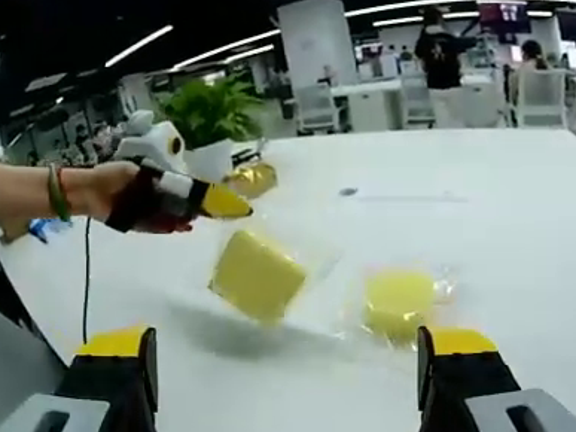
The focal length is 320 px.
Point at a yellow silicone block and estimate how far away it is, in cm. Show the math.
Location: (256, 276)
Edges: (221, 255), (291, 298)
Span in the image = sqrt((291 - 221)**2 + (298 - 255)**2) = 82 px
Real span ~ 8.2 cm
Distance from the camera = focal length * real span / span in the image = 320 * 8.2 / 82 = 32.0 cm
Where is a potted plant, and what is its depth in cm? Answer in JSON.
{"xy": [210, 115], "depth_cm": 84.2}
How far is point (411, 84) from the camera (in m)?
2.887
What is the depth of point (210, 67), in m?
5.211
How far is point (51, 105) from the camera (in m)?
4.298
